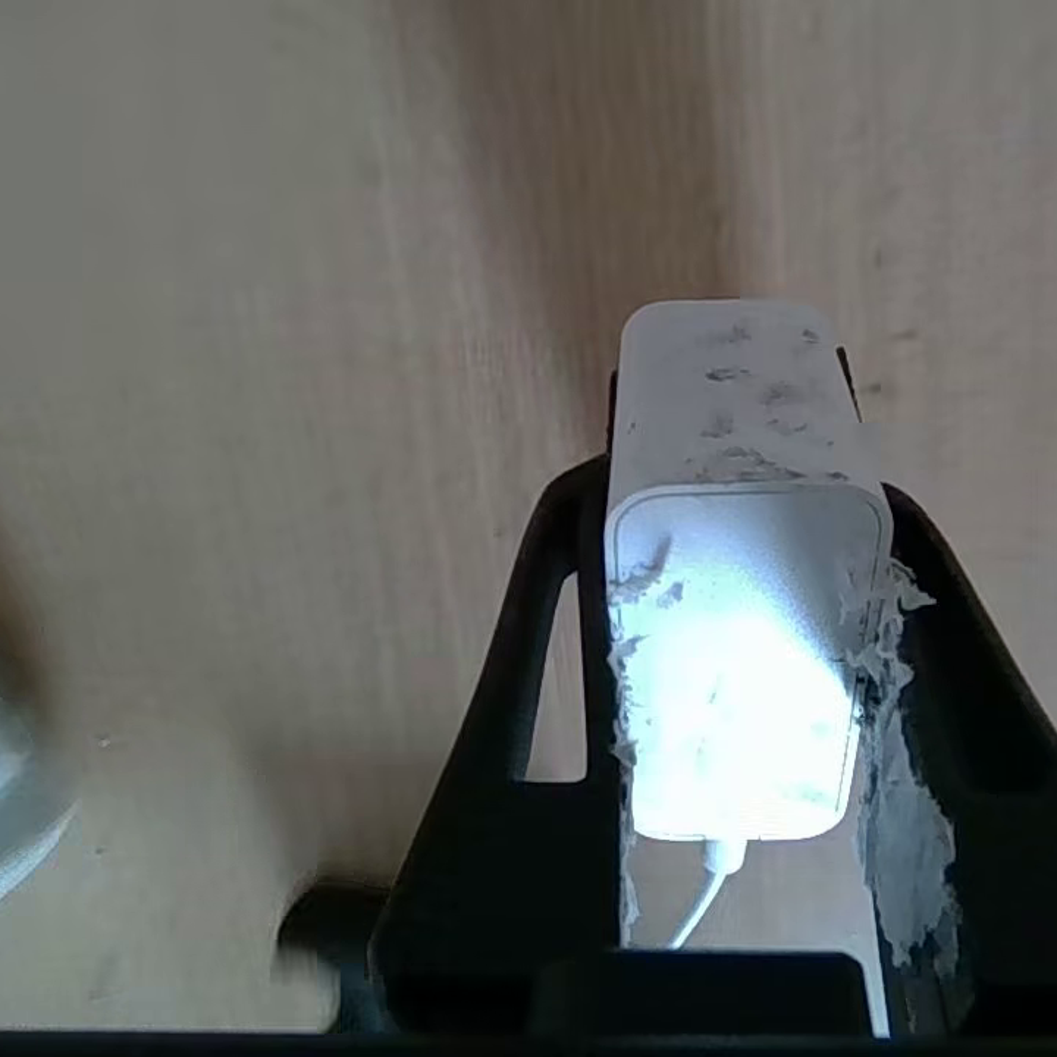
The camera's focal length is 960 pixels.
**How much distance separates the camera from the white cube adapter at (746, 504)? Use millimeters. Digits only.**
98

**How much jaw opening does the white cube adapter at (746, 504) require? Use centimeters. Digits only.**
2.9

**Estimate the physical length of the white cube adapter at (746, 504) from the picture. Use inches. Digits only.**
2.7

